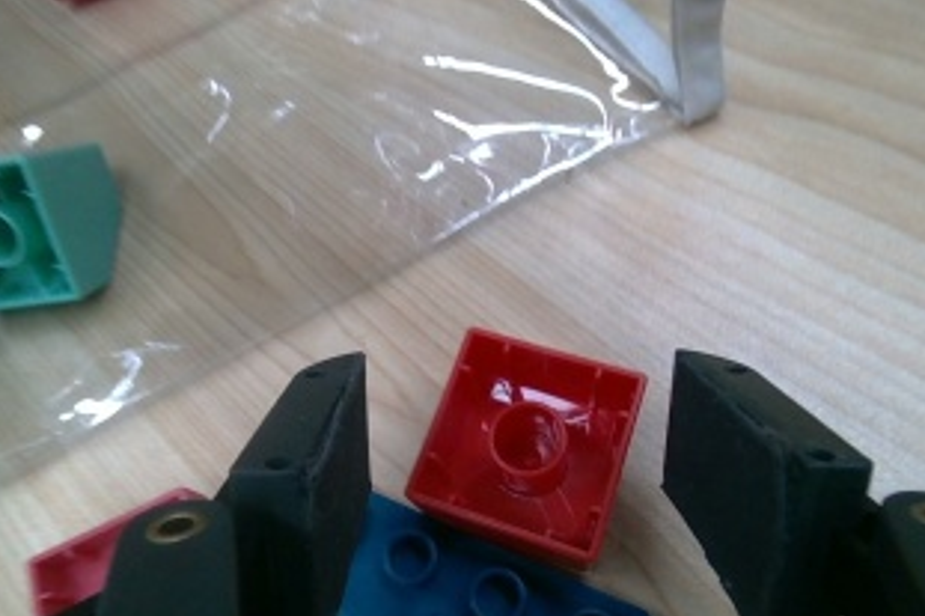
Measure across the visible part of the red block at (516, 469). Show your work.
Physical span ≈ 3.3 cm
Opposite edges: (497, 543), (549, 351)
Span in the image = √((549 − 497)² + (543 − 351)²) = 199 px
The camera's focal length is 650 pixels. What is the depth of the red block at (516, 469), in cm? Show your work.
Depth = focal length × physical span ÷ span in the image = 650 × 3.3 ÷ 199 = 10.8 cm
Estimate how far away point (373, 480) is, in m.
0.129
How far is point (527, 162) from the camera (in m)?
0.153
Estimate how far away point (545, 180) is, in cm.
15.1
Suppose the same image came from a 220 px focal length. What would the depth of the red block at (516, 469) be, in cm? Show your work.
Depth = focal length × physical span ÷ span in the image = 220 × 3.3 ÷ 199 = 3.6 cm
